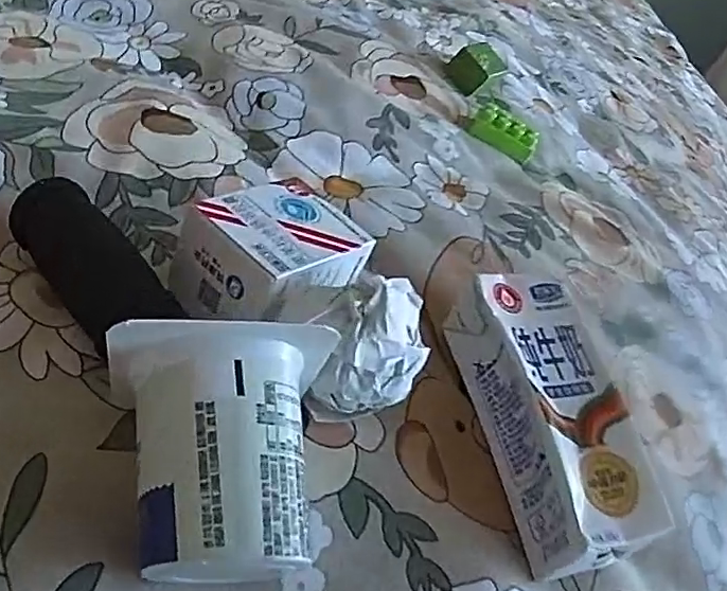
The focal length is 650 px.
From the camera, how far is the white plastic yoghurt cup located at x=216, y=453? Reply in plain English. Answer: Roughly 0.153 meters from the viewpoint.
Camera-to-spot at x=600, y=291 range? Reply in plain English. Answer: Its depth is about 0.357 meters.
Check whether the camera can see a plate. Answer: no
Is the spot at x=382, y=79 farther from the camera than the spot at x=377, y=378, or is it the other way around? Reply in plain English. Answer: The spot at x=382, y=79, I'd say.
